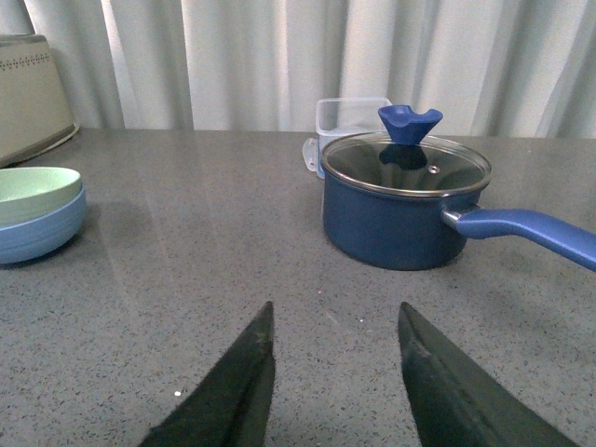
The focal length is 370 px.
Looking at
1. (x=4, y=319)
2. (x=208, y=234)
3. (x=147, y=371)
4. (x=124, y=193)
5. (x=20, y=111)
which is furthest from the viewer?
(x=20, y=111)

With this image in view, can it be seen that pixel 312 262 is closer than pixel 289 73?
Yes

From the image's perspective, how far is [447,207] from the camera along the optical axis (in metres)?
0.324

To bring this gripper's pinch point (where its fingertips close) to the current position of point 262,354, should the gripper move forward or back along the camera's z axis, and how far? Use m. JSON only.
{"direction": "back", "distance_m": 0.018}

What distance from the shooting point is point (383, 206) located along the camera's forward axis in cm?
33.1

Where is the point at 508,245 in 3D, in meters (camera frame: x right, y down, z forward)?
(0.232, 0.019, 0.405)

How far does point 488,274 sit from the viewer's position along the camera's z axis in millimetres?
362

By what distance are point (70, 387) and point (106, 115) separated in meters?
0.701

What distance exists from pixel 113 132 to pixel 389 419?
756mm

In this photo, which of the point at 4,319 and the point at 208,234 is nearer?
the point at 4,319

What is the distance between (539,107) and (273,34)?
531 mm

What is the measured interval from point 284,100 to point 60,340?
594 millimetres

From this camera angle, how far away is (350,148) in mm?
407

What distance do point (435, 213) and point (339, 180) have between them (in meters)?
0.091

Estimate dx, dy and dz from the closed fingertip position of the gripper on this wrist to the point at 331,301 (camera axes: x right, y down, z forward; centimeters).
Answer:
(2.1, 4.2, 22.8)

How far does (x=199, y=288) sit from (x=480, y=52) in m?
0.651

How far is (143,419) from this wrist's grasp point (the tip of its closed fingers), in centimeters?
19.9

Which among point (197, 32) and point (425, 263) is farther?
point (197, 32)

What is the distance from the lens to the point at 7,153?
593 mm

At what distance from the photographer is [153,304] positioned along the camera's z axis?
0.325m

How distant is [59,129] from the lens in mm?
709

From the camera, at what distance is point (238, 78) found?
741mm

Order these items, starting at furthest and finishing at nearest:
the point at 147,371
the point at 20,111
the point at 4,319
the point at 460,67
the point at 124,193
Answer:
the point at 460,67 > the point at 20,111 > the point at 124,193 > the point at 4,319 > the point at 147,371

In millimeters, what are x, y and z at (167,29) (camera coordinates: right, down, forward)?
(-256, -387, 716)

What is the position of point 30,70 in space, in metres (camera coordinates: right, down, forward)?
(-0.462, -0.272, 0.633)

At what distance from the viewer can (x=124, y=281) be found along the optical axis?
351 mm

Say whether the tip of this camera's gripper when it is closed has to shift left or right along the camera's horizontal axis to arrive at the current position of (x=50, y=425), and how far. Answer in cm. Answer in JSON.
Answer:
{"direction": "left", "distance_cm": 16.5}
